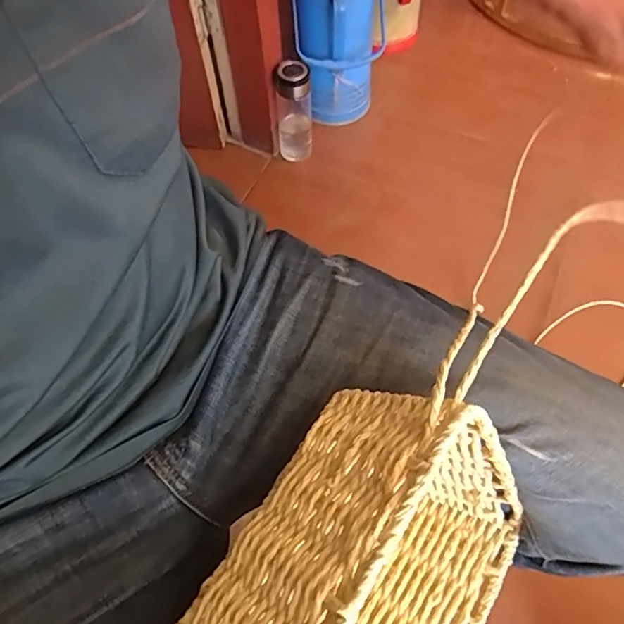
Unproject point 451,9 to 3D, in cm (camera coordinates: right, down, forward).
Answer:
(34.7, -75.0, 129.1)

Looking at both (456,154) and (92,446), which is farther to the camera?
(456,154)

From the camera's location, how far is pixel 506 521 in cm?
38.3

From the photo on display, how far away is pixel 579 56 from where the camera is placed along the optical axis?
112.2 centimetres

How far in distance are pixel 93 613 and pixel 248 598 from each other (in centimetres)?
10.8

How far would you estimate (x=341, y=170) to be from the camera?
1.07m

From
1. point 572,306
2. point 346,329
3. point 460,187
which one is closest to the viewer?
point 346,329

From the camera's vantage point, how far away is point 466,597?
1.211ft

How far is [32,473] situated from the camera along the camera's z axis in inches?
11.54

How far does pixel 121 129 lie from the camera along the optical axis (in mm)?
254

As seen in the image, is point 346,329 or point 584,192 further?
point 584,192

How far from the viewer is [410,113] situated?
1151mm

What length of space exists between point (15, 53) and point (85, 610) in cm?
29.4

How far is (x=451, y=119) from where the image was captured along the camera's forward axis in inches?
43.79

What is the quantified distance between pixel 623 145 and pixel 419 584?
1.03 meters

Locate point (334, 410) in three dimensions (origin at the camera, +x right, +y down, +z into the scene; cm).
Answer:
(1.4, 6.2, 32.4)

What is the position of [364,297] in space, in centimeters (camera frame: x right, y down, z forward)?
(4.0, -1.1, 39.3)

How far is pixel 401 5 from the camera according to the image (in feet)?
3.57

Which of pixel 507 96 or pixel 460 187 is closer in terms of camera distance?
pixel 460 187

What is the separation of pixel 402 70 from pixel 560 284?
61.9 centimetres

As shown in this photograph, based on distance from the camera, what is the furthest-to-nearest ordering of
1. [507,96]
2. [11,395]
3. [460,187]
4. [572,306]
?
[507,96], [460,187], [572,306], [11,395]

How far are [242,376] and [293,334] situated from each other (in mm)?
49

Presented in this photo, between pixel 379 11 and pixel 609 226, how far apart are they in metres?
0.58
